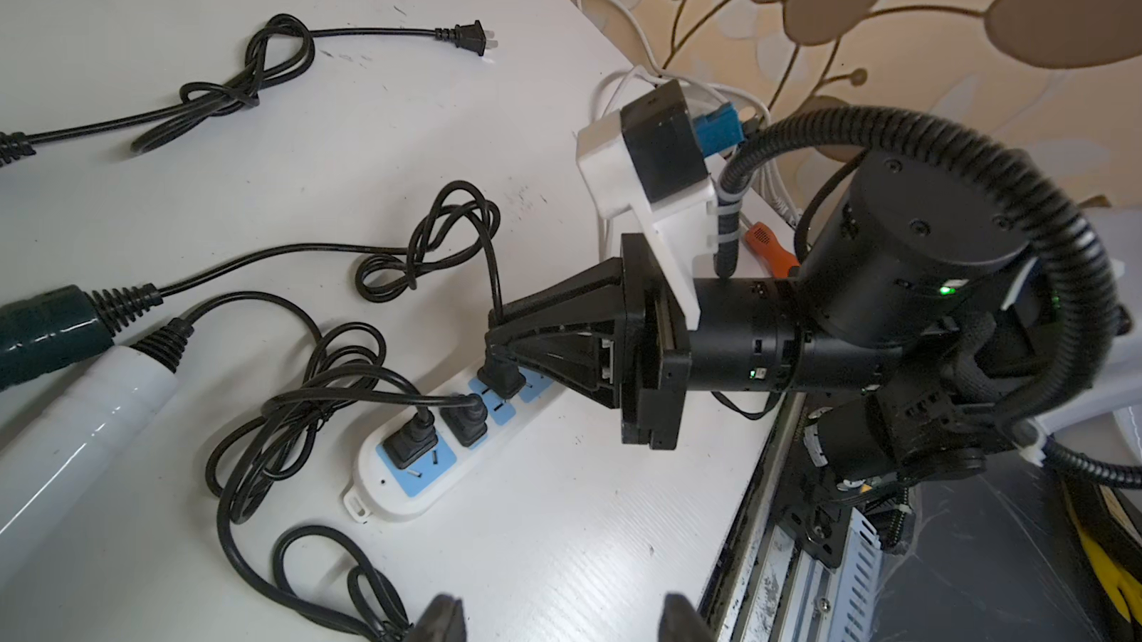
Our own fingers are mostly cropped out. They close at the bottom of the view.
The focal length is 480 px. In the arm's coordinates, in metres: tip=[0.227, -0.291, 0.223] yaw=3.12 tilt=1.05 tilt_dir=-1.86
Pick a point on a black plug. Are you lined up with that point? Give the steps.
Black plug: at (506, 383)
Spot straight below the gripper: (404, 635)
Offset right in the image ≈ 0.033 m
Offset up in the image ≈ 0.126 m
Image right, in the arm's axes = (cos(yaw), sin(yaw)) = (cos(3.12), sin(3.12)) = (-1.000, 0.022)
Image up, in the arm's axes = (-sin(yaw), cos(yaw)) = (-0.022, -1.000)
Move = offset right · image right + offset up · image up = 0.033 · (-1.000, 0.022) + 0.126 · (-0.022, -1.000) = (-0.036, -0.125) m
Goal = tip + move = (0.227, -0.291) + (-0.036, -0.125) = (0.191, -0.416) m
Length of the move = √((-0.036)² + (-0.125)²) = 0.130 m
Lined up (within 0.02 m)? 0.130 ≥ 0.02, so no
